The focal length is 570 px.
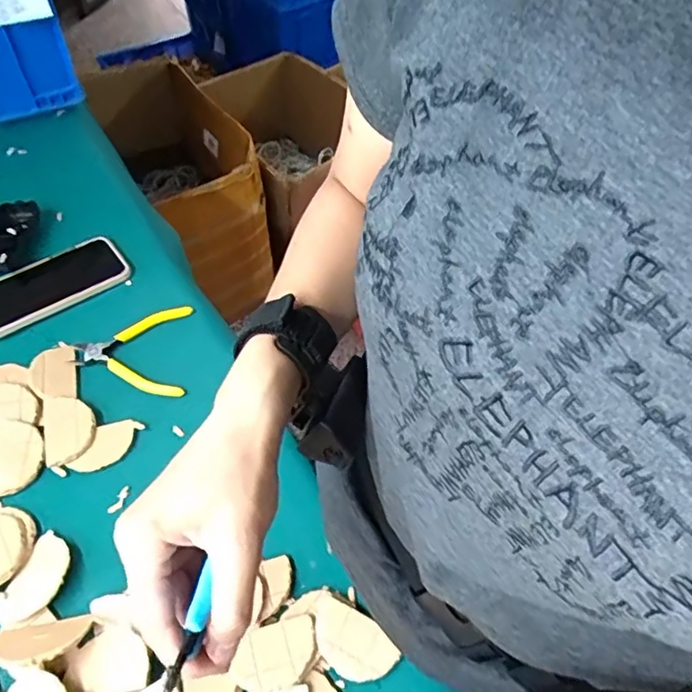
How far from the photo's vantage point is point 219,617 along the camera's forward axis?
0.802 ft

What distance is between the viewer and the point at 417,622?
35.1 cm

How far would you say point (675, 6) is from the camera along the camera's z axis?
0.470ft

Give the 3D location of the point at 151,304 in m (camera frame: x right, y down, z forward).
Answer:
(-0.216, -0.047, 0.630)

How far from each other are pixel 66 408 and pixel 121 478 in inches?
3.56

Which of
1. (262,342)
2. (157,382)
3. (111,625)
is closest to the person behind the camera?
(262,342)

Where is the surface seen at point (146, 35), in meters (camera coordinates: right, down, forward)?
(-0.708, -1.102, 2.001)

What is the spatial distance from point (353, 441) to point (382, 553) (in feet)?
0.25

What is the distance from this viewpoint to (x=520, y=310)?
188 mm

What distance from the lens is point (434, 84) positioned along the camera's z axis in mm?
195

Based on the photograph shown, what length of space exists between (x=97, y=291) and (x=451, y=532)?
0.51 meters

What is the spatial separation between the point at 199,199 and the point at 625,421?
3.562 ft

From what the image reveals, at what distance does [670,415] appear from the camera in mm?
162

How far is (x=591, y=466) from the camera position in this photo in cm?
17.7

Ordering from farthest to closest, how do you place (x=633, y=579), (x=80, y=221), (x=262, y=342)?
(x=80, y=221) > (x=262, y=342) > (x=633, y=579)

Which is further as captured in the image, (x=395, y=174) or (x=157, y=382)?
(x=157, y=382)

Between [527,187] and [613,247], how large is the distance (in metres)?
0.03

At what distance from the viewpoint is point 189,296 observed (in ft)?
2.11

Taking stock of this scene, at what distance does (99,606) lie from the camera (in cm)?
44.8

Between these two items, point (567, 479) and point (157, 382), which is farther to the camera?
point (157, 382)

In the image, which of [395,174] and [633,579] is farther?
[395,174]

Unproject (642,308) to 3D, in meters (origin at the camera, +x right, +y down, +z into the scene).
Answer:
(0.085, -0.011, 0.163)
